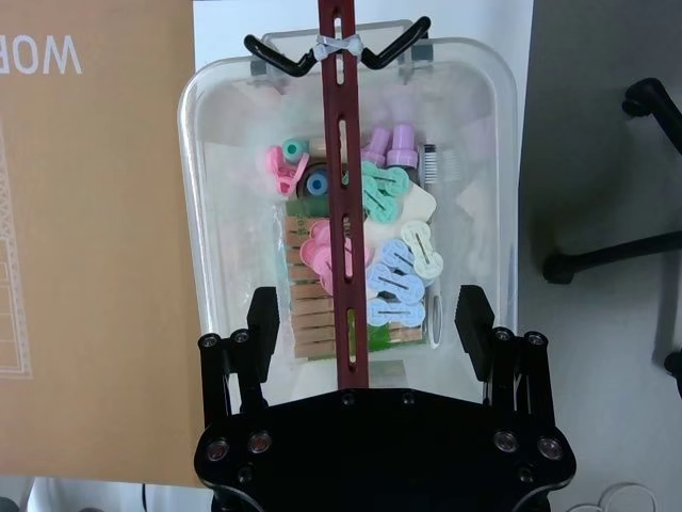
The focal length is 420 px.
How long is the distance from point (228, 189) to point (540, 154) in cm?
85.1

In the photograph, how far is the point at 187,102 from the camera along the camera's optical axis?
24.8 cm

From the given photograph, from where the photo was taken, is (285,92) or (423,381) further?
(423,381)

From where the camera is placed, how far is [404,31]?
0.707ft

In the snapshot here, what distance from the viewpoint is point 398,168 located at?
1.179ft

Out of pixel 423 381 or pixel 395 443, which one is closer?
pixel 395 443

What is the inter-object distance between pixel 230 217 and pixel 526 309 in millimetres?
872

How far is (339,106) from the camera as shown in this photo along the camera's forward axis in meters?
0.212

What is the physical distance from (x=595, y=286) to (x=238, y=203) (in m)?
0.917

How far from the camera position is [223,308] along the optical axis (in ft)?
0.888

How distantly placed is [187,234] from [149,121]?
123 mm

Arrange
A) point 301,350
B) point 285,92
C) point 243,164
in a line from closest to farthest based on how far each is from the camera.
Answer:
point 285,92, point 243,164, point 301,350

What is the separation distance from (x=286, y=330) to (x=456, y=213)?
193 millimetres

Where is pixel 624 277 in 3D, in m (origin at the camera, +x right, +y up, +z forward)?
(0.651, -0.047, 0.941)

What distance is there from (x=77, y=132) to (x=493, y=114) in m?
0.424

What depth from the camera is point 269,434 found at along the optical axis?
0.366 feet

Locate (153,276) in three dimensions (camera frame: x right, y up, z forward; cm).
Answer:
(-20.6, -2.2, 46.6)

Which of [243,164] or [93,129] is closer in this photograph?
[243,164]

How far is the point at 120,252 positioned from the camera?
0.463 metres

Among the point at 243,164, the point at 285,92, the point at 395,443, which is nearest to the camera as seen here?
the point at 395,443

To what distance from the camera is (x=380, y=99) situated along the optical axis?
1.044 ft

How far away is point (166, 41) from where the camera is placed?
0.418m

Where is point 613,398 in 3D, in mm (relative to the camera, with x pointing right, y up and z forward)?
(668, -343, 1006)
